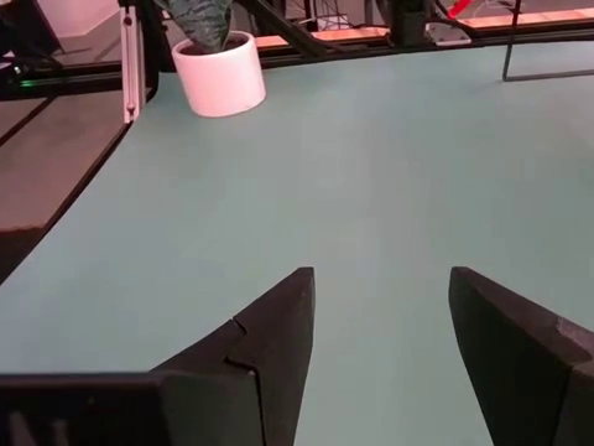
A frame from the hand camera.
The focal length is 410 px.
> What is the white plant pot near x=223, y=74's position relative to the fingertips, in the tool frame (inches)? Return JSON. Count left and down and forward as positive.
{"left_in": 6.3, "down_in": -2.0, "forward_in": 15.6}
